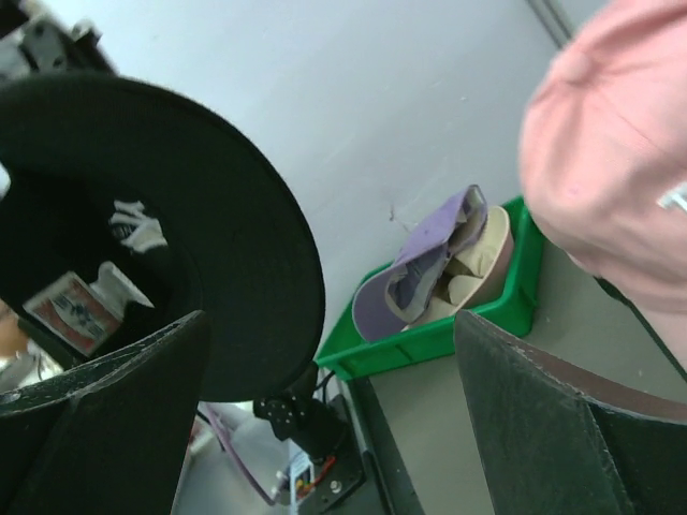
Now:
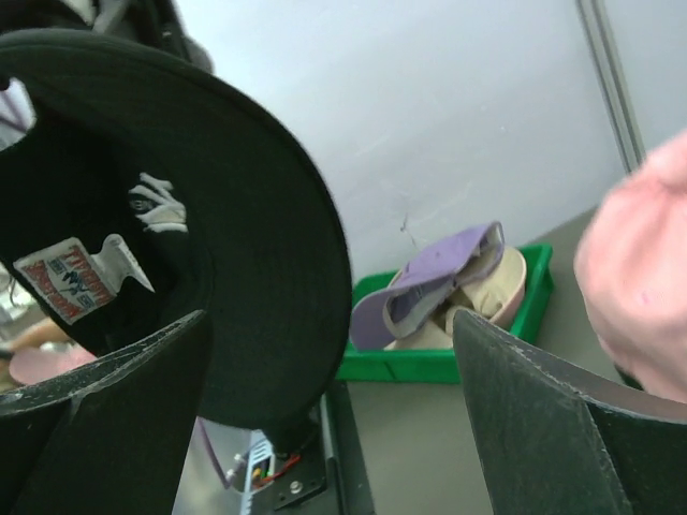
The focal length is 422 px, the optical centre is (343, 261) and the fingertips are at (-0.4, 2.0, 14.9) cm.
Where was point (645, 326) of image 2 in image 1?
[577, 215]
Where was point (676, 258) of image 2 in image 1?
[593, 145]
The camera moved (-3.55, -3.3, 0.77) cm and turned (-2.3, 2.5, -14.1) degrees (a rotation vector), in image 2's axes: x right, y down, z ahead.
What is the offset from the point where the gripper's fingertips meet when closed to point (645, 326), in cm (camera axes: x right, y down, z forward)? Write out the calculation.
Match in image 1: (577, 215)
Lens distortion: small
Corrected for the turn = (577, 215) rotated by (2.3, -2.5, 14.1) degrees = (560, 254)
Disparity in x = 560 − 645 = -85 px
Pixels from centre = 560 − 343 = 217 px
Depth = (focal length × move right − pixels from centre × move ahead) / disparity = (422 × (-3.55) − 217 × 0.77) / (-85) = (-1498.1 − 167.09) / (-85) = -1665.19 / (-85) = 19.6 cm
Right of the camera ≈ 14.3 cm
Down from the camera ≈ 3.1 cm
From the fingertips = (right, down, depth) − fingertips = (14.3, 3.1, 19.6) − (-0.4, 2.0, 14.9) = (14.7, 1.1, 4.7) cm
Between the fingers? no
